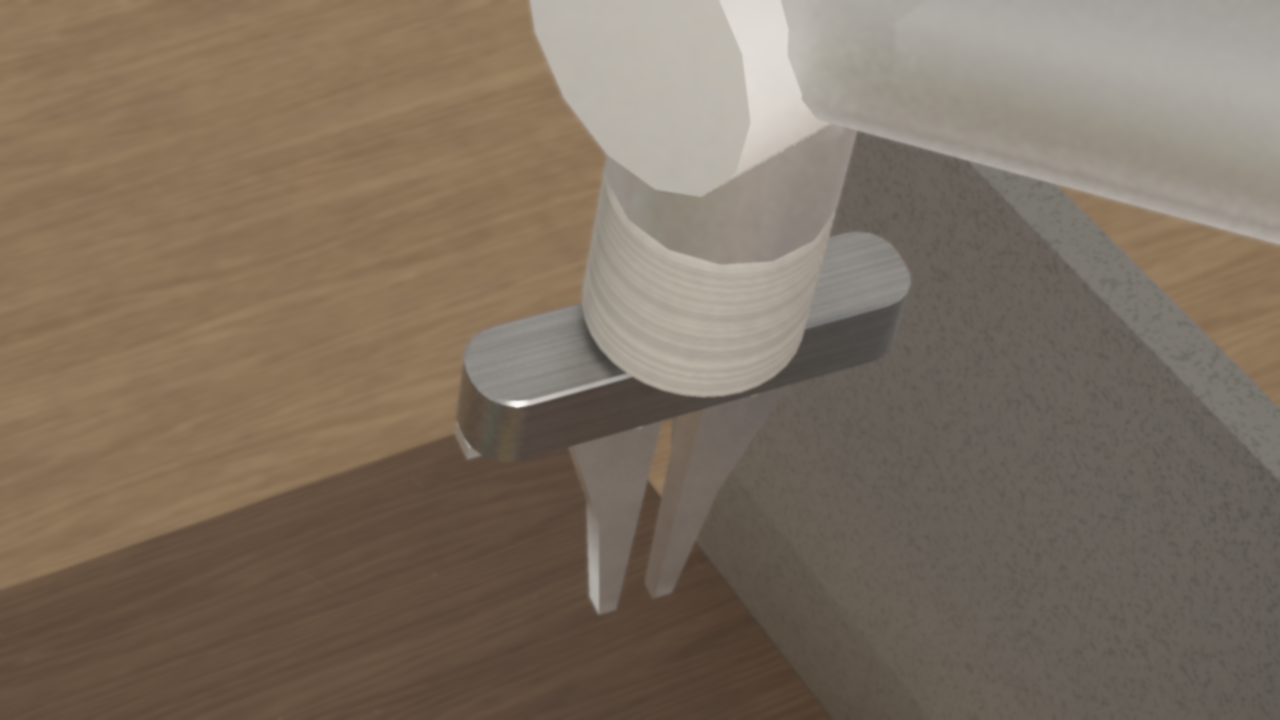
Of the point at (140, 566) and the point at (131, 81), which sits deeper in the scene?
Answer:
the point at (131, 81)
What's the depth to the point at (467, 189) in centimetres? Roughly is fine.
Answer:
290 cm
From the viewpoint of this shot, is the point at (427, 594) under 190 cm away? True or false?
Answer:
true
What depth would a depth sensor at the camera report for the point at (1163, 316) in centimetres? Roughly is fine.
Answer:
107 cm
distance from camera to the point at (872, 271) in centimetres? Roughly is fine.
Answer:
87 cm
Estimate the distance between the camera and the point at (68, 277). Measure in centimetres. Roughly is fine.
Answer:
280 cm
